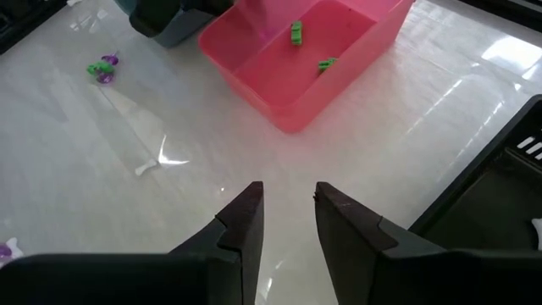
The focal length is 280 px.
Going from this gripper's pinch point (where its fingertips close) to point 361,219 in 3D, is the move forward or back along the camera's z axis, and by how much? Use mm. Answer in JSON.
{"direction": "back", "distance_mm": 35}

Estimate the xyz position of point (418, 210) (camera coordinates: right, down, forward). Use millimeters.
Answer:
(123, 49, 226)

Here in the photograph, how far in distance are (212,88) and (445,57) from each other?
0.248 meters

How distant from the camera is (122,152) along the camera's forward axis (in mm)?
310

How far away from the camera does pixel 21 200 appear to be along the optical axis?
313 mm

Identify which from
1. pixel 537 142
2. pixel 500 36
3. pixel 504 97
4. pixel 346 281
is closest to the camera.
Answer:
pixel 346 281

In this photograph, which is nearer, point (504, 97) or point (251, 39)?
point (504, 97)

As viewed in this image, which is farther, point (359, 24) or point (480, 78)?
point (359, 24)

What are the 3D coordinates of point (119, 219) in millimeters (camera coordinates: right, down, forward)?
(-152, 70, 278)

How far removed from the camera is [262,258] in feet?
0.773

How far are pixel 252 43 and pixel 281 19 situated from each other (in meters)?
0.045

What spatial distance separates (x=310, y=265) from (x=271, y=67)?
0.211 metres

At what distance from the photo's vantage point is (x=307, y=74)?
0.299 meters

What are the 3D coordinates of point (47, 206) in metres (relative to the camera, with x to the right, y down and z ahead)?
(-0.246, 0.061, 0.303)

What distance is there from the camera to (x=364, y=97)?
0.276 meters

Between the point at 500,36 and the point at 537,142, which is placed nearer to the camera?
the point at 537,142

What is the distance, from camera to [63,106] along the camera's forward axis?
1.185ft

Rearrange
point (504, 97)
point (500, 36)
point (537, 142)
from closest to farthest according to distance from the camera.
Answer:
point (537, 142) < point (504, 97) < point (500, 36)

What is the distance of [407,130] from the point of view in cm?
25.3

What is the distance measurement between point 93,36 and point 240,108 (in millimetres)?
281

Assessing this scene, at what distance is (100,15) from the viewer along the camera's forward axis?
42.3 centimetres

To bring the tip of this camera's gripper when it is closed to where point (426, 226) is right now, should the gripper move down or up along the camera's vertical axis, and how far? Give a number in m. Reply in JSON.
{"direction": "down", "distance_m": 0.040}

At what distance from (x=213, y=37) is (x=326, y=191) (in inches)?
8.99

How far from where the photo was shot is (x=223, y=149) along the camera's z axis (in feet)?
0.937

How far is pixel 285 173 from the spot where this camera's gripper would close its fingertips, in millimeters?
153

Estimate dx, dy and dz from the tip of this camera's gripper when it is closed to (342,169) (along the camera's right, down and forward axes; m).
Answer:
(0.056, -0.002, 0.143)

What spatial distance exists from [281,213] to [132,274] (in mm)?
217
